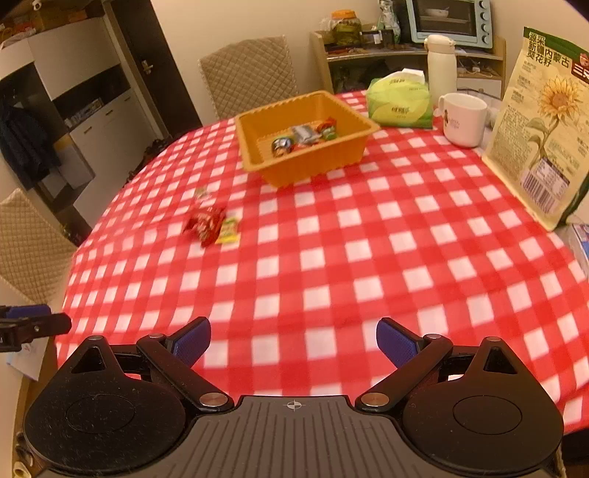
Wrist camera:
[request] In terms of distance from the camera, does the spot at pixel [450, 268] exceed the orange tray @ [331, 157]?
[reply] no
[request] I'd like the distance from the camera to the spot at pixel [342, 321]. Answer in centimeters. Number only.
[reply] 26.4
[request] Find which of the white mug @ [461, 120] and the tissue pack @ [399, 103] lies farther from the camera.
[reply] tissue pack
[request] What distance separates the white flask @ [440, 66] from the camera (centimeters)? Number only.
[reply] 42.9
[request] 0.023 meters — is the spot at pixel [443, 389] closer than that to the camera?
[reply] no
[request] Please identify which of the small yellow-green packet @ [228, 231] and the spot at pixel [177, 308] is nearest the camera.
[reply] spot at pixel [177, 308]
